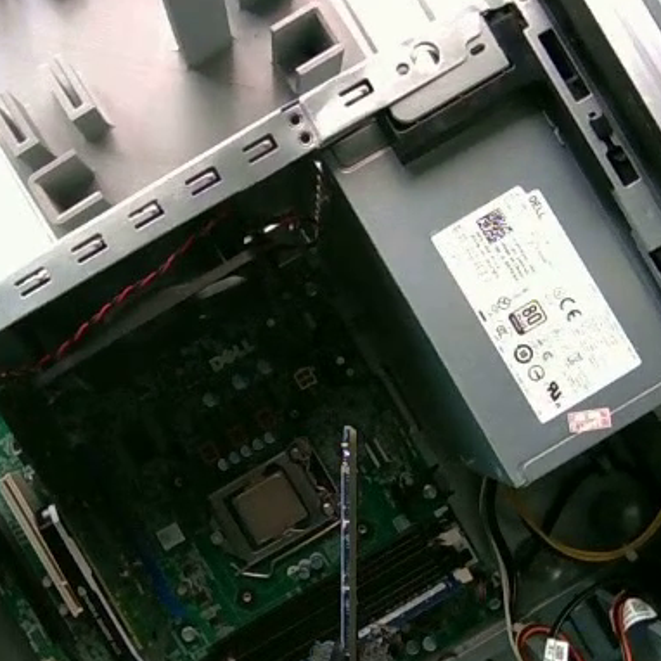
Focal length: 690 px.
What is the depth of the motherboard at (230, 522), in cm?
38.7
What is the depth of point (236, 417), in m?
0.383
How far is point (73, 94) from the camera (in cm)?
38.0
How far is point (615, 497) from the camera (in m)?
0.395
